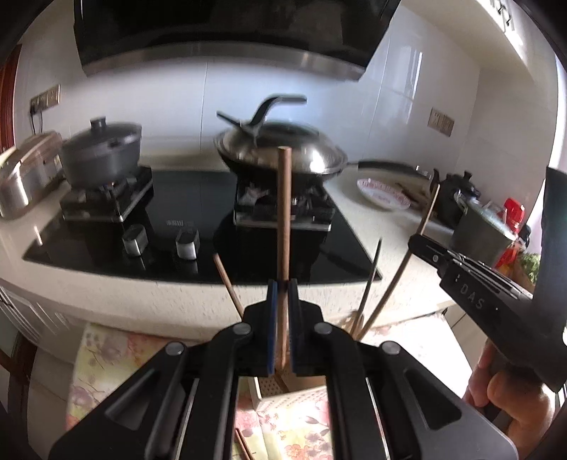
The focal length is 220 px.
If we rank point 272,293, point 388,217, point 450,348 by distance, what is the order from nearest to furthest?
point 272,293 → point 450,348 → point 388,217

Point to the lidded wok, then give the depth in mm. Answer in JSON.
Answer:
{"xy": [254, 154], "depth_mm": 393}

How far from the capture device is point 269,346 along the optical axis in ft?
0.25

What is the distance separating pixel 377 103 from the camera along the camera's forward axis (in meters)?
0.65

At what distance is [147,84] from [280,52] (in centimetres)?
43.9

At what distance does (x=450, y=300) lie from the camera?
14.11 inches

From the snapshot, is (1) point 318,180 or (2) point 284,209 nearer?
(2) point 284,209

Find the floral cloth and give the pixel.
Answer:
(103, 357)

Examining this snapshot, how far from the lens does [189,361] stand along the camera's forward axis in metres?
0.07

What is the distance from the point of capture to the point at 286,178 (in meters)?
0.11

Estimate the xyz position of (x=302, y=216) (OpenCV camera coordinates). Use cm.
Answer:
(4.1, -3.6, 45.1)

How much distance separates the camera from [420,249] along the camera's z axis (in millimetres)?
158

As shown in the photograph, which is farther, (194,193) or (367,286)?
(194,193)

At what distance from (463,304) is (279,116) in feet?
2.35

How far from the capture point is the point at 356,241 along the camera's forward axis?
455mm

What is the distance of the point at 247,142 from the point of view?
39.7 centimetres

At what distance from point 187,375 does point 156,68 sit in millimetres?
800

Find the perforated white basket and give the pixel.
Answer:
(287, 389)

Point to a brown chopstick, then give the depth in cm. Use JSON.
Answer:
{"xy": [284, 219], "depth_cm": 11.4}

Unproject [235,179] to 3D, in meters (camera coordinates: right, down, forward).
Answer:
(-0.136, -0.159, 0.614)

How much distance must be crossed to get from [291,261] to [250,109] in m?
0.53
